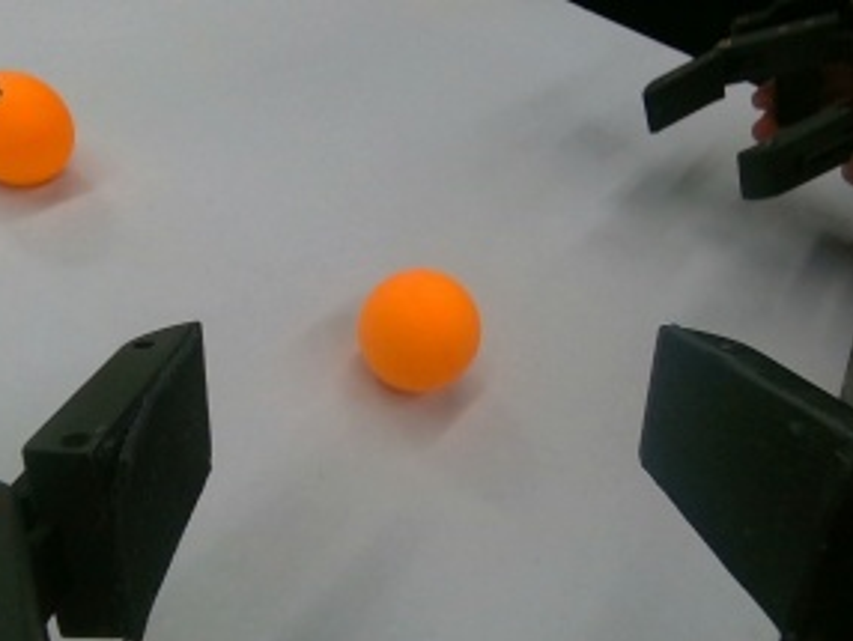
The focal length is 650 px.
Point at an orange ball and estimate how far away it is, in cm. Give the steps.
Pixel: (16, 129)
Edges: (14, 73), (14, 183)
Span in the image = 183 - 73 = 110 px
Physical span ~ 3.8 cm
Depth = focal length * physical span / span in the image = 650 * 3.8 / 110 = 22.5 cm
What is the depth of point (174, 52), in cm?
33.8
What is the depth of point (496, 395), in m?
0.229
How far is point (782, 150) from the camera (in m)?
0.241
